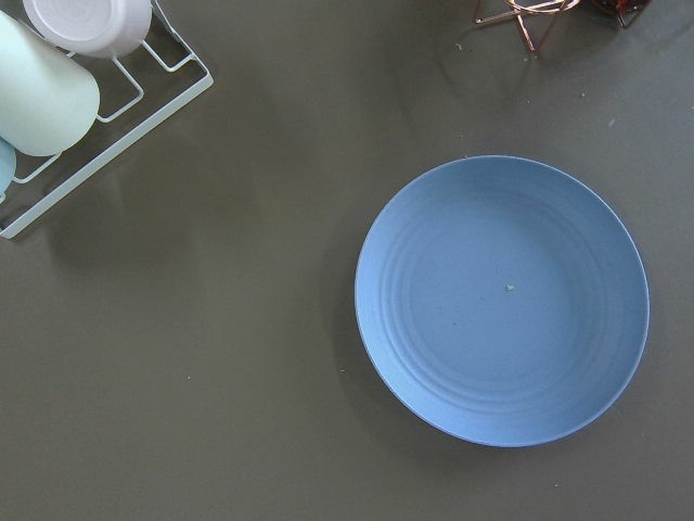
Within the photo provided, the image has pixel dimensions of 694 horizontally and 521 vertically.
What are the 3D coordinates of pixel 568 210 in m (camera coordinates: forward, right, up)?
(0.414, 0.182, 0.044)

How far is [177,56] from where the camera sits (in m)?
0.46

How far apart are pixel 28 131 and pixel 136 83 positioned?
12.5cm

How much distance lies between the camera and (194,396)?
405mm

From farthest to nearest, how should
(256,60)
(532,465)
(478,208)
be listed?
(256,60) → (478,208) → (532,465)

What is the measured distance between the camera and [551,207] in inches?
16.48

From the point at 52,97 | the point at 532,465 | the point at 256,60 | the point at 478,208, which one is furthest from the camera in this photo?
the point at 256,60

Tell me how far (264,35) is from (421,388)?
34.4cm

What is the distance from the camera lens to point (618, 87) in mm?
449

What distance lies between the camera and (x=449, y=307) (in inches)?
16.17

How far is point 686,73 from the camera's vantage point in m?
0.45

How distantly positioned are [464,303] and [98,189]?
1.081 feet

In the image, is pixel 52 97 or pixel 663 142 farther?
pixel 663 142

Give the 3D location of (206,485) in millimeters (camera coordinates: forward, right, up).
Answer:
(391, -109, -172)

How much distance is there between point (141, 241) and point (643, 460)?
441 mm

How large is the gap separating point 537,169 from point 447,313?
139 mm

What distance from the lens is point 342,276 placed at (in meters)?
0.42

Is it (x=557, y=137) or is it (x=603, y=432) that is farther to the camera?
(x=557, y=137)

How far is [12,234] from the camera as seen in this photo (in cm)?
43.2

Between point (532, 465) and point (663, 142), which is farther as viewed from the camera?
point (663, 142)

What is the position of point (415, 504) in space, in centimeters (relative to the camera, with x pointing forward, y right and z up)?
(38.5, 5.2, -18.4)

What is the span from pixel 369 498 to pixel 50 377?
0.899ft

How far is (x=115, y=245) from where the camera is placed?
0.43 metres
